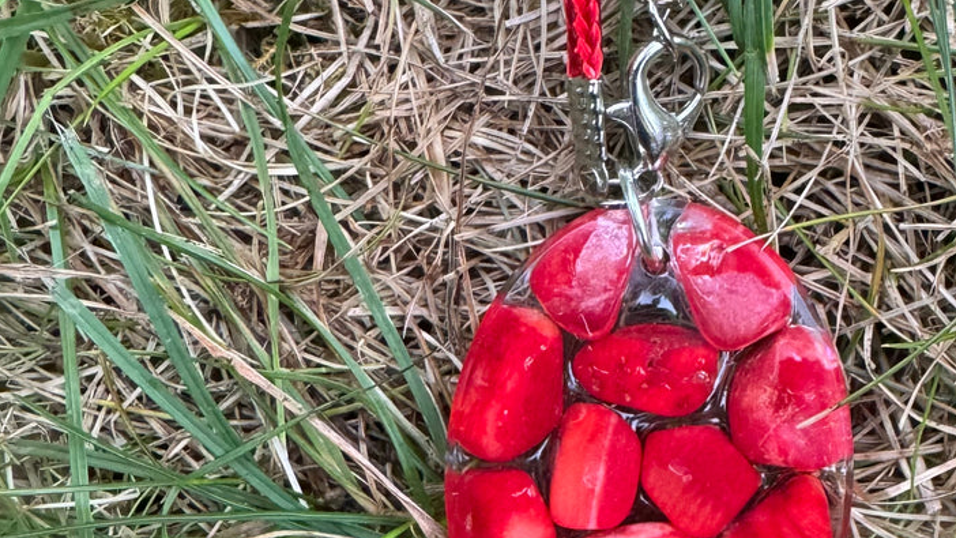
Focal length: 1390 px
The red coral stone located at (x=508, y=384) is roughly 0.3 inches across.
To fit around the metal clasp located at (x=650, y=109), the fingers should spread 0.3 inches.
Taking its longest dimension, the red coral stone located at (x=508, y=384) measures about 0.5 inches.
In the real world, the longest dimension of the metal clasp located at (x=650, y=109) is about 0.5 inches.
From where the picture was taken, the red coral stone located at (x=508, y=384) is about 4.5 inches away.
